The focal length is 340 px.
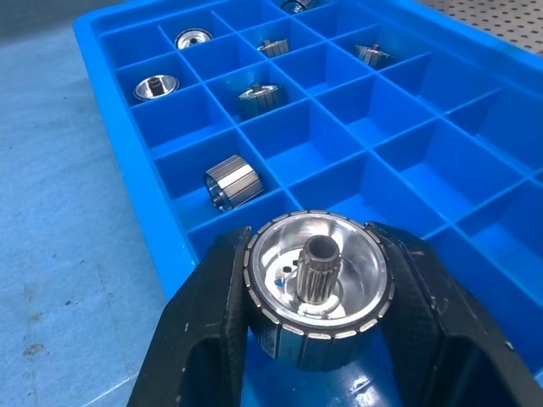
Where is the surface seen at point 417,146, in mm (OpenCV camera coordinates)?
(91, -36, 202)

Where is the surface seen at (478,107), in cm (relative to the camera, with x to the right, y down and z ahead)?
(13.3, -6.2, 20.9)

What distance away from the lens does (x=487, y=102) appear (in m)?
0.207

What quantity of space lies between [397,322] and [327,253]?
2.1cm

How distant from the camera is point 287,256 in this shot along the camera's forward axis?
0.085 metres

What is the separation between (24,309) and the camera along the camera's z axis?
186 millimetres

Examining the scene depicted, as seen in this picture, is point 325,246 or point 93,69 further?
point 93,69

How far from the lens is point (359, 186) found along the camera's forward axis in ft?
0.648

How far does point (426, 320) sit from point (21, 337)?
0.203 m

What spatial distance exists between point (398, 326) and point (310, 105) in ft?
0.563

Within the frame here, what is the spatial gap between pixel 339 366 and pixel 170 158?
0.153 metres

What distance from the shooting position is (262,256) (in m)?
0.082

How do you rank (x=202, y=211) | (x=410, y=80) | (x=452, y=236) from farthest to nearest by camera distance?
(x=410, y=80)
(x=202, y=211)
(x=452, y=236)

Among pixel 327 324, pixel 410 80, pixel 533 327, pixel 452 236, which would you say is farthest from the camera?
pixel 410 80

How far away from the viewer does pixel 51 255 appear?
0.207 meters

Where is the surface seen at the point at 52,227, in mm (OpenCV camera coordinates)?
(-144, 15, 222)

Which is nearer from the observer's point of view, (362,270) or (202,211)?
(362,270)

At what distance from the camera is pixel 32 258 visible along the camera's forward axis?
208mm

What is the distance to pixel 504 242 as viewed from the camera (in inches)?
6.86

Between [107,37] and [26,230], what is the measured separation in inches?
6.61

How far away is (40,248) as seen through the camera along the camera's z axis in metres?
0.212

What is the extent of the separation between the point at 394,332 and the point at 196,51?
0.262 m

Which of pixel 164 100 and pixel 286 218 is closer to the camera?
pixel 286 218
